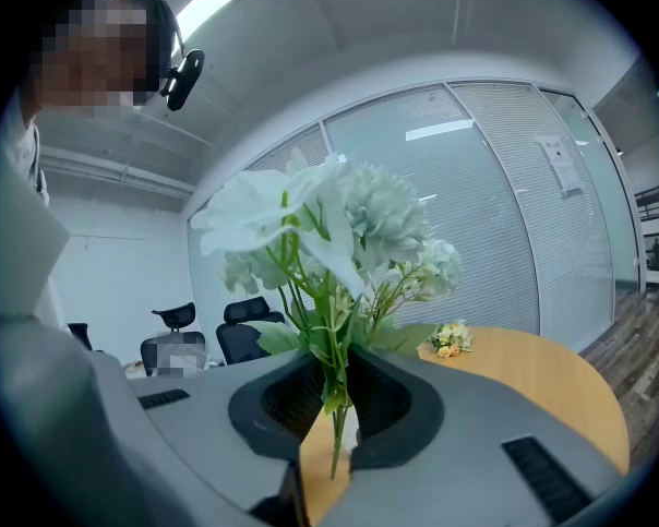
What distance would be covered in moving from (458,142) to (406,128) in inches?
14.54

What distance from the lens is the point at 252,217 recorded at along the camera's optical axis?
87 mm

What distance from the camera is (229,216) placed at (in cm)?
8.9

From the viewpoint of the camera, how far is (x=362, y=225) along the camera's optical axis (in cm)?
9.0

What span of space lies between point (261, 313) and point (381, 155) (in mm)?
1412

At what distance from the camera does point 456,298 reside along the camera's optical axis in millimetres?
792

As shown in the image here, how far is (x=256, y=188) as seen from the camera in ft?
0.297

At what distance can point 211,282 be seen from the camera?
5.253 feet

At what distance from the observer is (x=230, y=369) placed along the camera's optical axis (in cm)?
6.5

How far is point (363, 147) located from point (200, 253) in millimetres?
2030

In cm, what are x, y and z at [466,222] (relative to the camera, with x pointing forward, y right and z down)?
(76.7, 79.2, -24.1)

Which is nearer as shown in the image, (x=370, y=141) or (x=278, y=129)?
(x=370, y=141)

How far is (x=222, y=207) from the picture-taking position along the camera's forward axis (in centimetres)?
9.1

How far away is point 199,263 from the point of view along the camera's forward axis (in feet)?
5.599

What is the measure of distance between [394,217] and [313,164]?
1.287 m

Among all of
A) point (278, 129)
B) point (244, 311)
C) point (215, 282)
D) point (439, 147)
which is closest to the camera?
point (439, 147)

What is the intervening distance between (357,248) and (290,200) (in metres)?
0.045

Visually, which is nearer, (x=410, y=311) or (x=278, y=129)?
(x=410, y=311)

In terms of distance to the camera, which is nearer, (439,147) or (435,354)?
(435,354)

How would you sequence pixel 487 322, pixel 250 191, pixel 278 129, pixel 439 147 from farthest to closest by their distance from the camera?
pixel 278 129 → pixel 439 147 → pixel 487 322 → pixel 250 191

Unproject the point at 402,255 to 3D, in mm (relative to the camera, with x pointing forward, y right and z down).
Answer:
(95, 44, -5)

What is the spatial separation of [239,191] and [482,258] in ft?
3.718

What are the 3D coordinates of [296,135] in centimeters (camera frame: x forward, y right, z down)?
(119.5, -29.6, -109.2)
